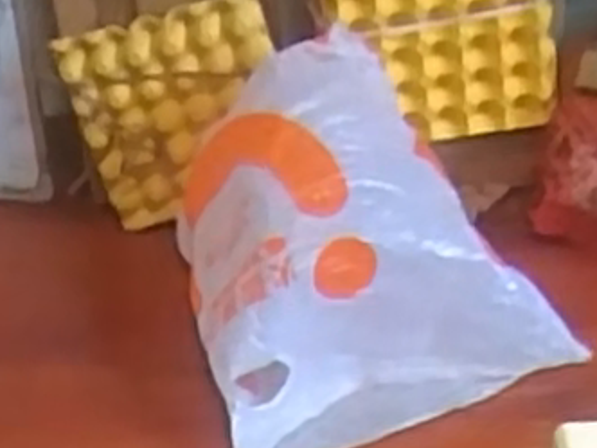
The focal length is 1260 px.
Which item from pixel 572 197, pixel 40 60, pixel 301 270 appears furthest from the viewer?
pixel 40 60

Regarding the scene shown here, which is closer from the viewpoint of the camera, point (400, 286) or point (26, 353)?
point (400, 286)

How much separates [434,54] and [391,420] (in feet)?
1.585

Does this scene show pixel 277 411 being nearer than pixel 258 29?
Yes

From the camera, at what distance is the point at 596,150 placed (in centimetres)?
157.3

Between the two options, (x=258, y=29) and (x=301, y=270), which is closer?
(x=301, y=270)

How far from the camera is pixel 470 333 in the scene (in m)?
1.479

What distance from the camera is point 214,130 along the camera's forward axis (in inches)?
63.88

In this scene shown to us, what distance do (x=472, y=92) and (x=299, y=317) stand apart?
1.451 feet

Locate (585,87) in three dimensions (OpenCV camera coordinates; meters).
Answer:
(0.380, -0.181, 1.709)

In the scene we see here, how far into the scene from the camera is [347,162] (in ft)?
4.928

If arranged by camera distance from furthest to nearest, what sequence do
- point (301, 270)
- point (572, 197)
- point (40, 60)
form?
point (40, 60)
point (572, 197)
point (301, 270)

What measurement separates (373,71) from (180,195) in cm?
33.0

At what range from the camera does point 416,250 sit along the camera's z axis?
147.2 centimetres

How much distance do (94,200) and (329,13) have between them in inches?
17.68

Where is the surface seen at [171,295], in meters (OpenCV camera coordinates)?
(-0.177, 0.100, 1.757)

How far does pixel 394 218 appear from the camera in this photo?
58.25 inches

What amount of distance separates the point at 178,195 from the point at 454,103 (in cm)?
39.8

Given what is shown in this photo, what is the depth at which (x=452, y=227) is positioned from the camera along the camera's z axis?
1.484 m

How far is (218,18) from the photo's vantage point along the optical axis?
1.684 meters

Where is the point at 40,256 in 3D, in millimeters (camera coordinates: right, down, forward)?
(-384, 48, 1862)

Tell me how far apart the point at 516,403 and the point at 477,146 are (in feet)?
1.280

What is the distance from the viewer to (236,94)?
1614mm
